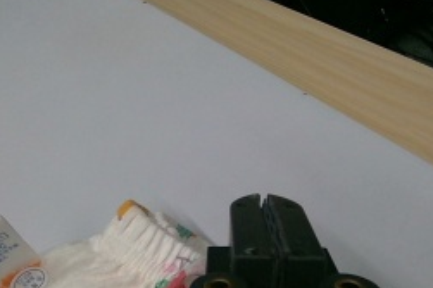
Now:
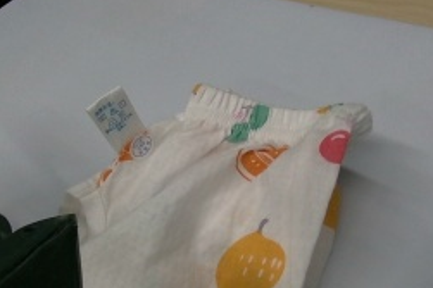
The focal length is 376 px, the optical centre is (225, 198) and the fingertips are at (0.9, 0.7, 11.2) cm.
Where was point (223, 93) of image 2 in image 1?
[156, 230]
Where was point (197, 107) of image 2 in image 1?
[118, 240]
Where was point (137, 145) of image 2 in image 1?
[22, 280]
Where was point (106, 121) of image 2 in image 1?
out of view
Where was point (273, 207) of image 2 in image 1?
out of view
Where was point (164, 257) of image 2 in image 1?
out of view
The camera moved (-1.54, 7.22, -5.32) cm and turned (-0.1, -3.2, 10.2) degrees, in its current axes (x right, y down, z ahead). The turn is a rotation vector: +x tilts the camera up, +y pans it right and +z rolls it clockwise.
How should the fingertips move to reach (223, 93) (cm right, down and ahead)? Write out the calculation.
Match in image 1: (156, 230)
Lens distortion: small
Corrected for the turn = (156, 230) rotated by (0.1, 3.2, -10.2) degrees = (184, 239)
Shift in y = 239 − 93 = 146 px
Pixels from centre = 239 − 198 = 41 px
Depth = (focal length × move down − pixels from centre × move ahead) ÷ shift = (376 × 7.22 − 41 × (-5.32)) ÷ 146 = (2714.72 − (-218.12)) ÷ 146 = 2932.84 ÷ 146 = 20.1 cm
Right of the camera = (x − centre x) × depth ÷ focal length = (223 − 225) × 20.1 ÷ 376 = -0.1 cm
Down from the camera = (y − centre y) × depth ÷ focal length = (93 − 198) × 20.1 ÷ 376 = -5.6 cm
Offset = (right, down, depth) − fingertips = (-0.1, -5.6, 20.1) − (0.9, 0.7, 11.2) = (-1.0, -6.3, 8.9) cm
Between the fingers? no
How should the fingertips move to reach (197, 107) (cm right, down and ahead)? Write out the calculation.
Match in image 1: (118, 240)
Lens distortion: small
Corrected for the turn = (118, 240) rotated by (0.1, 3.2, -10.2) degrees = (149, 255)
Shift in y = 255 − 107 = 148 px
Pixels from centre = 255 − 198 = 57 px
Depth = (focal length × move down − pixels from centre × move ahead) ÷ shift = (376 × 7.22 − 57 × (-5.32)) ÷ 148 = (2714.72 − (-303.24)) ÷ 148 = 3017.96 ÷ 148 = 20.4 cm
Right of the camera = (x − centre x) × depth ÷ focal length = (197 − 225) × 20.4 ÷ 376 = -1.5 cm
Down from the camera = (y − centre y) × depth ÷ focal length = (107 − 198) × 20.4 ÷ 376 = -4.9 cm
Offset = (right, down, depth) − fingertips = (-1.5, -4.9, 20.4) − (0.9, 0.7, 11.2) = (-2.4, -5.6, 9.2) cm
Between the fingers? no
